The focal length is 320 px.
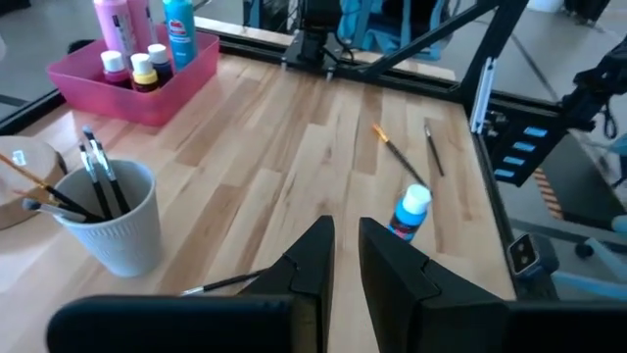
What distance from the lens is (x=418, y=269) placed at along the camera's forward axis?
6.7 centimetres

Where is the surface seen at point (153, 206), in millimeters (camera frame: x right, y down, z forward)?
(-152, 26, 296)

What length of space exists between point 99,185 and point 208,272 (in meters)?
0.141

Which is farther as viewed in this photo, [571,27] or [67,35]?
[571,27]

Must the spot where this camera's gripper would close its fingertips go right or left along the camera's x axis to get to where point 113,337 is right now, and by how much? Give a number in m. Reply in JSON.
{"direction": "left", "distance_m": 0.033}

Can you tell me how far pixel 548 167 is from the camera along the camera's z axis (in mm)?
2130

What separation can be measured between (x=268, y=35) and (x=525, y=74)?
3.208 m

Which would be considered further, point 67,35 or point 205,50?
point 67,35

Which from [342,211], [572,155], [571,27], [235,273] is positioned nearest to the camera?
[235,273]

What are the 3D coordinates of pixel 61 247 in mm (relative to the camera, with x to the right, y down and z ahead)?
(-285, 77, 352)

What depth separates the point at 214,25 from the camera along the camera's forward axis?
2.787ft

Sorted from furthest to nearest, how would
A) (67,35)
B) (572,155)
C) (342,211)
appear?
(67,35) → (572,155) → (342,211)

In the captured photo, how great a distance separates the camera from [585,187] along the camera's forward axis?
2.025 metres

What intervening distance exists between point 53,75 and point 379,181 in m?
0.530

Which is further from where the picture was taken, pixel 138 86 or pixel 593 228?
pixel 593 228

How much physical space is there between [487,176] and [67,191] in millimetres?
582

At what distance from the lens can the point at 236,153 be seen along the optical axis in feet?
1.649

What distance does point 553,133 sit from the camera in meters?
0.713

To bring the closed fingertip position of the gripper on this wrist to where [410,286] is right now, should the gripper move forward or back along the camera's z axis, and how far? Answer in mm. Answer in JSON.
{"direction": "back", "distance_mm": 49}

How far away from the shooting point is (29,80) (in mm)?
2069

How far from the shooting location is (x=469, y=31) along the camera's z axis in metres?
3.232

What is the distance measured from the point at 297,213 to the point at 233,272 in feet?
0.382

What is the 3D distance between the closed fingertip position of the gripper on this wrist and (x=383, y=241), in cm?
2.8

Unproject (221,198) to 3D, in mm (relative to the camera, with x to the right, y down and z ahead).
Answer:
(-127, 26, 433)

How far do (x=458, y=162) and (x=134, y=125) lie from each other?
0.556m

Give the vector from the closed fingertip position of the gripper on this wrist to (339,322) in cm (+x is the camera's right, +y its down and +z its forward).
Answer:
(1.5, 13.2, 22.5)

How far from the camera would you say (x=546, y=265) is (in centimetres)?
36.2
